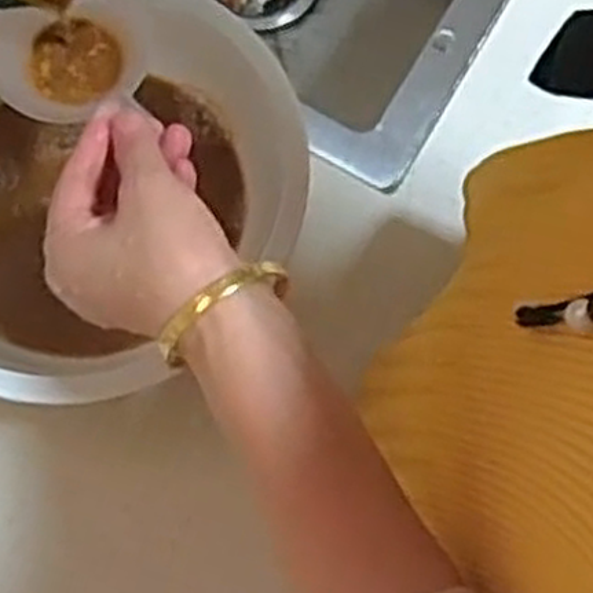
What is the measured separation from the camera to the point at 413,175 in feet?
1.927

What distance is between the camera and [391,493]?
35.9 centimetres

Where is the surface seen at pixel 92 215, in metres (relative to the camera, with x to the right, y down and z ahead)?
(-0.081, -0.032, 0.415)

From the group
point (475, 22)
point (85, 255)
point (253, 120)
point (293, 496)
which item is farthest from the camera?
point (475, 22)

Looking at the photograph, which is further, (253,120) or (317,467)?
(253,120)

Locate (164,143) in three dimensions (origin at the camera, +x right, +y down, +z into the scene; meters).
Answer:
(-0.055, -0.064, 0.434)

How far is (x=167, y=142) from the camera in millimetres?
435

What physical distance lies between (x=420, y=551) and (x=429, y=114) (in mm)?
326

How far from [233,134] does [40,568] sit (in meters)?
0.244

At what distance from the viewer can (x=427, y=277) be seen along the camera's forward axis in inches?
22.80

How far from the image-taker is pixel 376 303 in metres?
0.571

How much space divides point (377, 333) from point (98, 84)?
7.99 inches

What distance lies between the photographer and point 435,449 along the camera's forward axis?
0.412 metres

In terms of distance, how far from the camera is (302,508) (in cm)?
35.0

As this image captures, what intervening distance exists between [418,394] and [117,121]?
17.0 centimetres

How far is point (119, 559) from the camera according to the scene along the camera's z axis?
0.532 meters

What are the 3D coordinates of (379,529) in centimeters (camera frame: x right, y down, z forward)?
(2.7, 7.6, 35.0)

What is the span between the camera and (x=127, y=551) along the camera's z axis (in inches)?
21.01

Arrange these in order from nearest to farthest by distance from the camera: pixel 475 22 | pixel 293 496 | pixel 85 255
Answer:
pixel 293 496
pixel 85 255
pixel 475 22

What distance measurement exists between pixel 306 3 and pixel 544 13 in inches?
11.43

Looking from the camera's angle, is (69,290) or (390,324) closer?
(69,290)

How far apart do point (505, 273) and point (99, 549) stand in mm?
256
